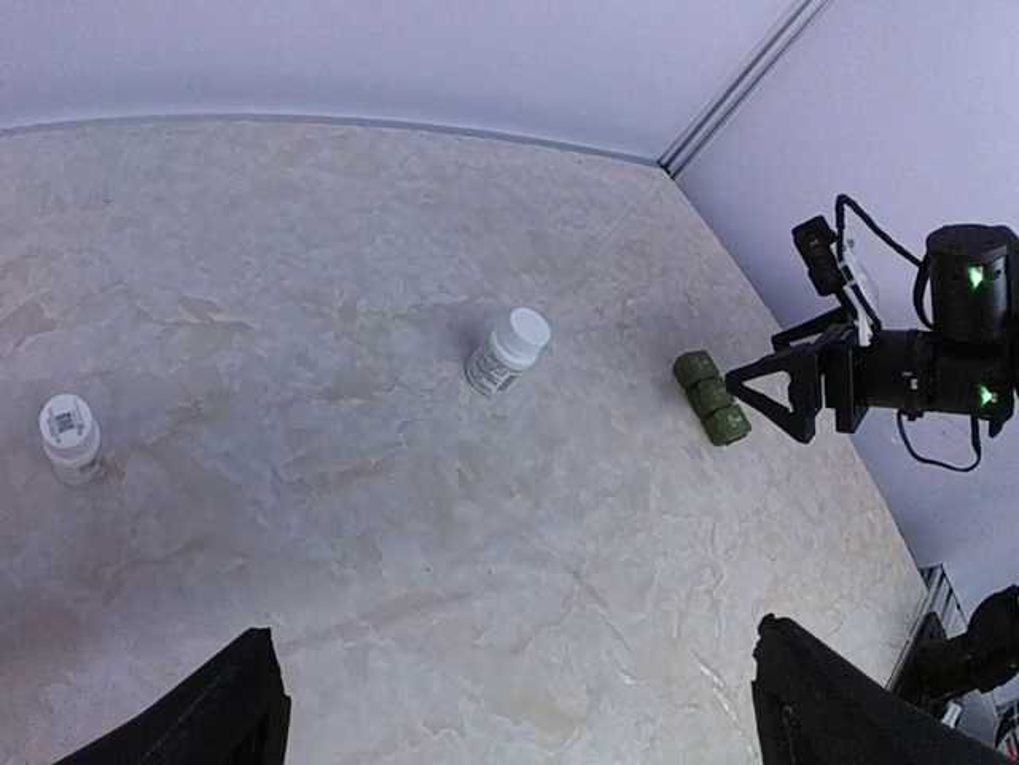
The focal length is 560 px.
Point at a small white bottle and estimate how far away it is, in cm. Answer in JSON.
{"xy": [521, 333], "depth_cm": 33.8}
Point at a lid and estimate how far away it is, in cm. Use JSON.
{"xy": [69, 429], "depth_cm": 18.6}
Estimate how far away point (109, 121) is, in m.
0.352
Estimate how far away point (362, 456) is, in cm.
30.7
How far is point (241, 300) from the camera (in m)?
0.319
